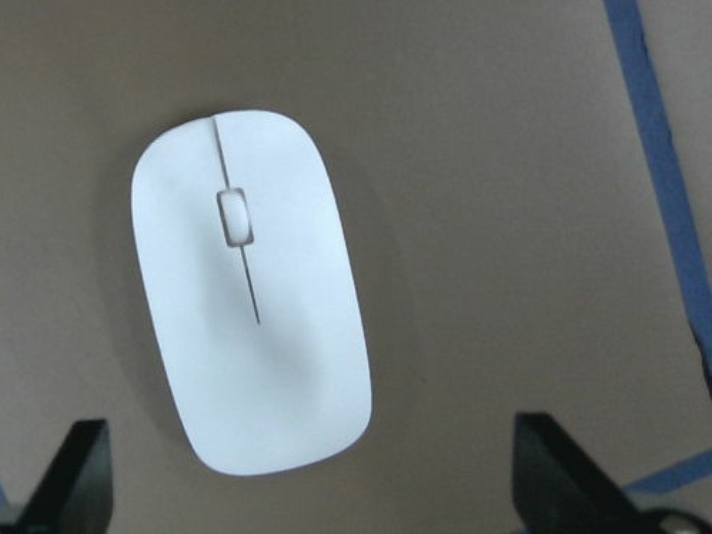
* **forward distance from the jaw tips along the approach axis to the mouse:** 0.025 m
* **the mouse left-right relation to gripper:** left
